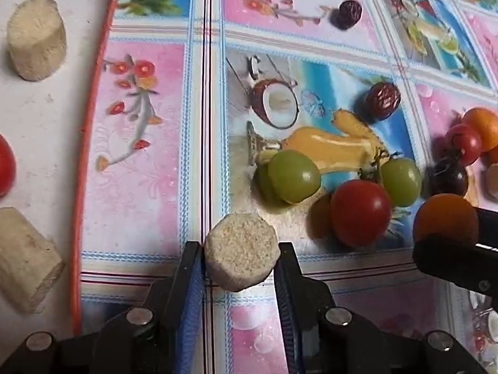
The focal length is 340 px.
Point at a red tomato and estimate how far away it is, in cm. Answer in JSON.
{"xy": [360, 205], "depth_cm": 14.7}
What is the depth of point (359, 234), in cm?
14.8
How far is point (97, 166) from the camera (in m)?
0.151
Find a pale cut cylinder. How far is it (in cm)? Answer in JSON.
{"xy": [14, 252], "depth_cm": 10.2}
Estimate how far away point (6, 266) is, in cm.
10.0
